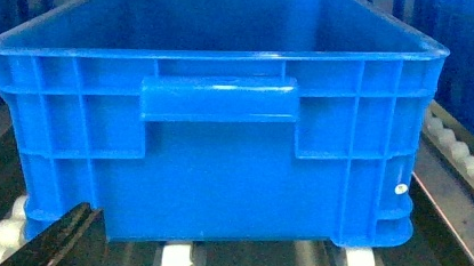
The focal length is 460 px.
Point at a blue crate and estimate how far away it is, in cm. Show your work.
Pixel: (206, 107)
Edges: (8, 104), (422, 114)
Apparent size = √((422 - 8)² + (114 - 104)²) = 414 px
Real size ≈ 28.8 cm
Distance from the camera = focal length · real size / apparent size = 460 · 28.8 / 414 = 32.0 cm
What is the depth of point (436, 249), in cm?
38.1
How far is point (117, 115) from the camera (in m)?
0.31
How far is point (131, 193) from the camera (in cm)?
34.2
